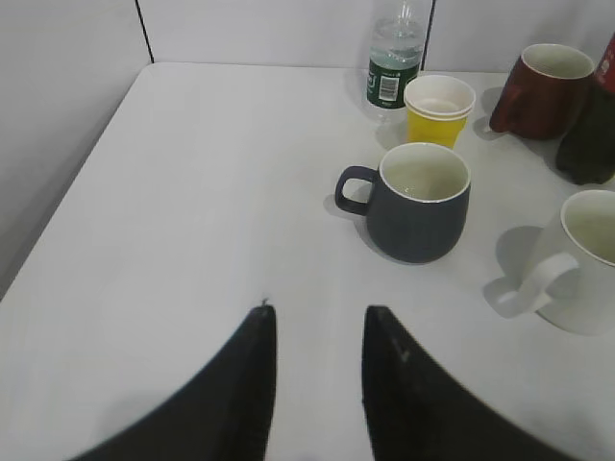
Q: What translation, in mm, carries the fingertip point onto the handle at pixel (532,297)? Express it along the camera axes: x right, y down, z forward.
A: (174, 29, 254)
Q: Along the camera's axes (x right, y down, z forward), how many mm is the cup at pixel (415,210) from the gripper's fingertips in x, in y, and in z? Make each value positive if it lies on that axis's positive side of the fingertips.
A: (88, -39, 279)
